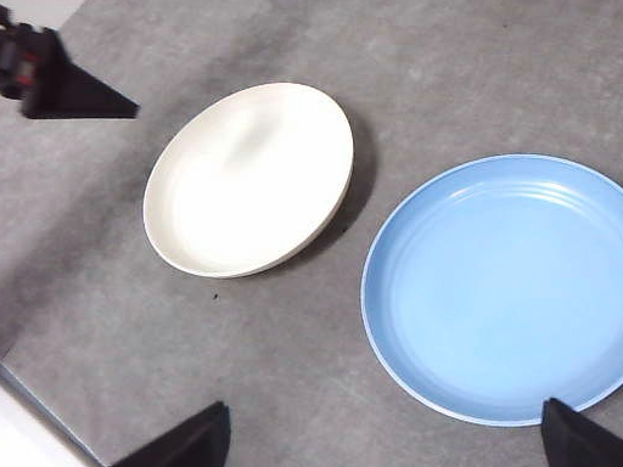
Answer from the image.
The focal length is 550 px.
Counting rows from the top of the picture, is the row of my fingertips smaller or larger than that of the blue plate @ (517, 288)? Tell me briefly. The row number is larger for the fingertips.
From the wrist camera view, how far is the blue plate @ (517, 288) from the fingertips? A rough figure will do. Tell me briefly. I estimate 0.28 m.
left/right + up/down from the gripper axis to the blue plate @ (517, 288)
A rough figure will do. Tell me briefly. Move 0.09 m to the right and 0.07 m down.
